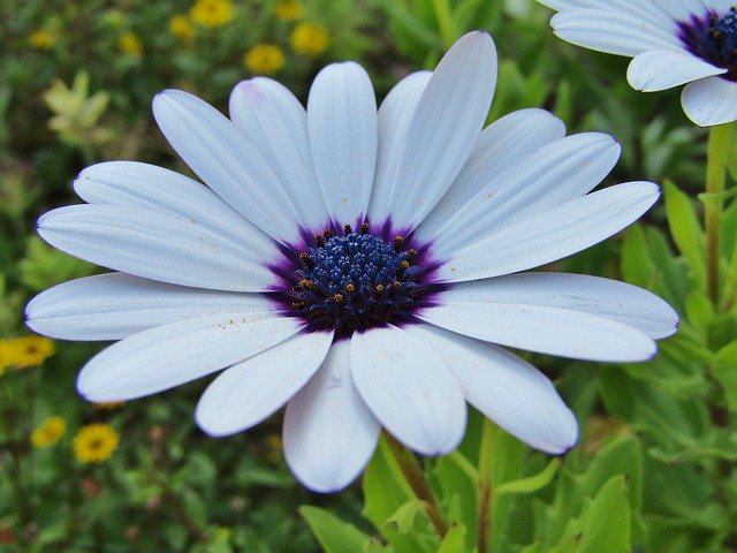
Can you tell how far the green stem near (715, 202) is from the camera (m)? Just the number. 0.162
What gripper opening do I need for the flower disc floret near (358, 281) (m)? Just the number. 0.015
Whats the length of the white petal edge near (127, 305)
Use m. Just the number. 0.024
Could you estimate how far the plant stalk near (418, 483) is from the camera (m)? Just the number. 0.147
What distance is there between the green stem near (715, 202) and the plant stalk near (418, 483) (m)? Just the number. 0.048
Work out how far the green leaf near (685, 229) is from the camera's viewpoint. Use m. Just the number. 0.174
